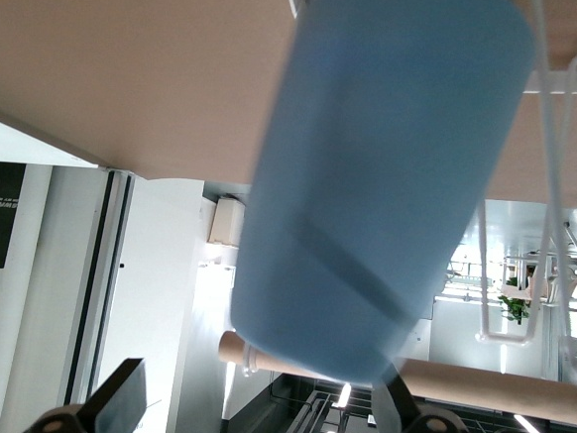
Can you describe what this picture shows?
A smooth light blue object, shaped like a cup, is seen up close in front of a robot's gripper, with a tan surface, white wire bars and a bright indoor room with a green plant around it.

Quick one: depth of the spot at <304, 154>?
9.9 cm.

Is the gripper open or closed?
Open

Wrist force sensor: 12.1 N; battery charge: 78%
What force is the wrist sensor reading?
The wrist force sensor reads 12.1 N.

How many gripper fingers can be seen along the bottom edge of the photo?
Two fingers

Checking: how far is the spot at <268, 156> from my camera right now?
10.9 cm.

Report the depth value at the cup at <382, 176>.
9.5 cm.

